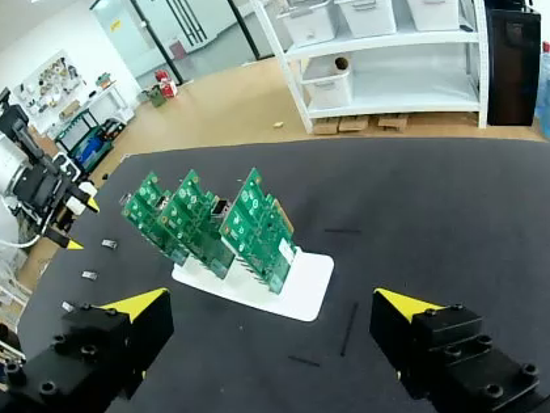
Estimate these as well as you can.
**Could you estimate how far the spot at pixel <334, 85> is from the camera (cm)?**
It's about 145.7 centimeters away.

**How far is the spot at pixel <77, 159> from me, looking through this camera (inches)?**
Depth: 118.0 inches.

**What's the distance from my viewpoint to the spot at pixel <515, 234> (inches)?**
About 8.8 inches from the camera.

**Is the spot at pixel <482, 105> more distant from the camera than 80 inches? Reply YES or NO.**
NO

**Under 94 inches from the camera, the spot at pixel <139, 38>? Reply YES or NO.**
NO

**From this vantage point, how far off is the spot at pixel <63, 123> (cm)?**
About 307.1 centimeters.

